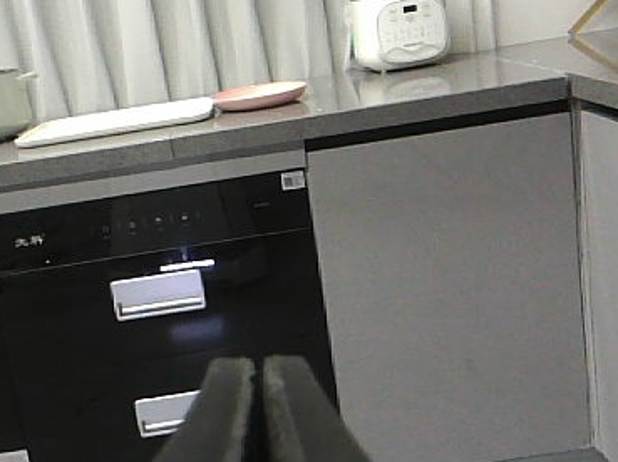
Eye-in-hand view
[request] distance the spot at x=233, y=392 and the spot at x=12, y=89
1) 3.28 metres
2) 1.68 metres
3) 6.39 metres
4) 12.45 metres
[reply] 2) 1.68 metres
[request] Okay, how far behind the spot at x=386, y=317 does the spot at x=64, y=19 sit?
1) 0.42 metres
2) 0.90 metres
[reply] 1) 0.42 metres
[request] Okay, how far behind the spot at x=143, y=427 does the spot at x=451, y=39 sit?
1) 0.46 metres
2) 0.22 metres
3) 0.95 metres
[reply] 1) 0.46 metres
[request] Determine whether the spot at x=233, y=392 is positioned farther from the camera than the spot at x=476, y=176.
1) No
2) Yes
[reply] 1) No
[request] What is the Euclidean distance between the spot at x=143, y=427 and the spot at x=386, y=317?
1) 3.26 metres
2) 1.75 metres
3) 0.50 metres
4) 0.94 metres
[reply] 3) 0.50 metres
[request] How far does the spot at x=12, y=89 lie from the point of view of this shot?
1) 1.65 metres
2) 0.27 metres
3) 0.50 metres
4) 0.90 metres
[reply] 1) 1.65 metres
